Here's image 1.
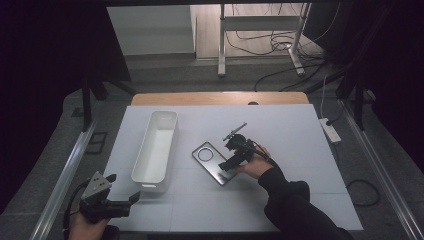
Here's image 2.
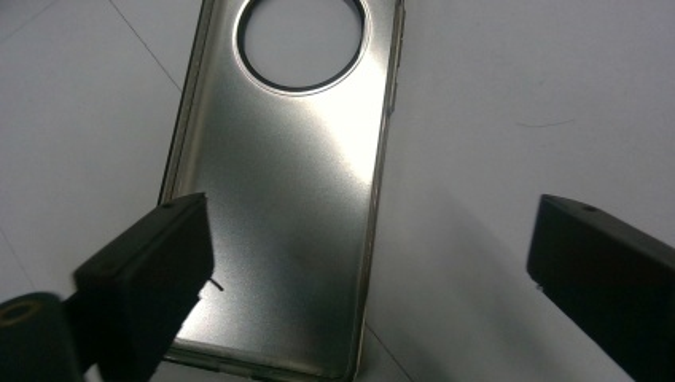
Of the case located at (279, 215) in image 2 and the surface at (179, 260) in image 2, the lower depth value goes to the surface at (179, 260) in image 2.
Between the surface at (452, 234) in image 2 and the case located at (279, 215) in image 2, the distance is 6.2 cm.
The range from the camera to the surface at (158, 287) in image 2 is 6.5 cm.
